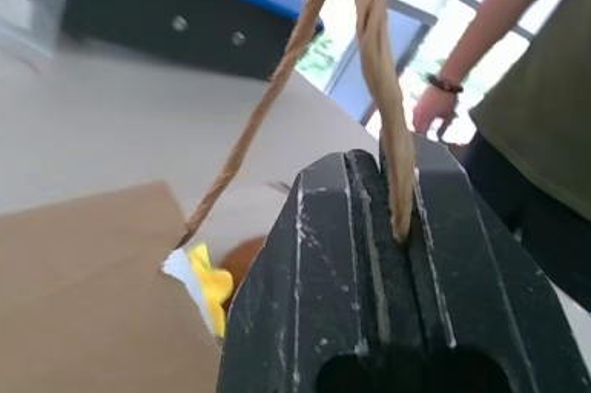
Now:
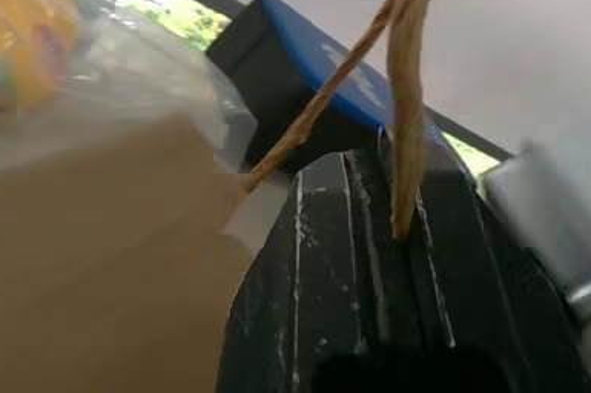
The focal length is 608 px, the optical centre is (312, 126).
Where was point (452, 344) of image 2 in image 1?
on the gripper
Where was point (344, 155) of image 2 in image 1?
on the gripper
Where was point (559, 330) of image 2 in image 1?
on the gripper
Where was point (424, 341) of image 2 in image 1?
on the gripper
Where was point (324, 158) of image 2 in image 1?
on the gripper
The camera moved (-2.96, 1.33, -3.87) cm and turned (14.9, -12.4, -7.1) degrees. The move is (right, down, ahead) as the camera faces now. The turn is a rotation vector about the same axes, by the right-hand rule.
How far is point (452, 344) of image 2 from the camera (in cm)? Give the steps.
In image 1: it moves with the camera, so can't triangulate
Depth by eye: about 5.5 cm
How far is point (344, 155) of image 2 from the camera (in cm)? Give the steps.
In image 1: it moves with the camera, so can't triangulate
Depth by eye: about 7.9 cm
